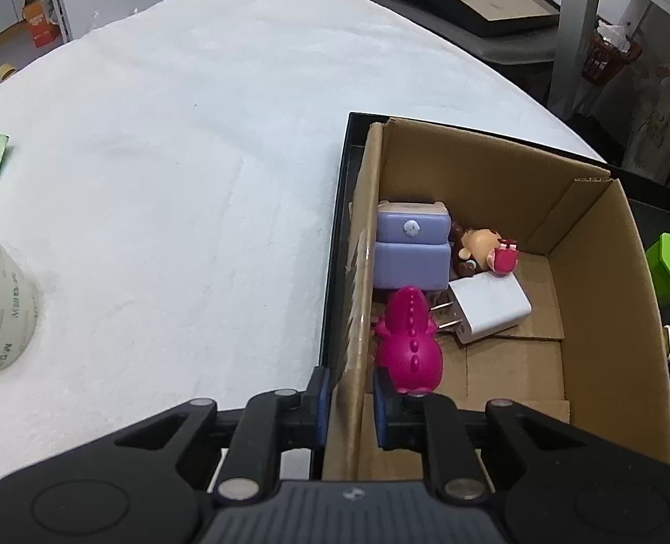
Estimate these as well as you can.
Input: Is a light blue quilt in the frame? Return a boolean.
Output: false
Input: Has the white plug adapter got more than 85 mm of space between it and the camera? Return a boolean.
Output: true
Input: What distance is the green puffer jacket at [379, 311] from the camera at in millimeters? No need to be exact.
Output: There isn't a green puffer jacket in this view.
Input: Find a purple block toy and give the pixel.
Output: [411, 249]
Input: What's the depth to the white cloth table at [174, 145] in millimeters? No need to be exact.
Output: 292 mm
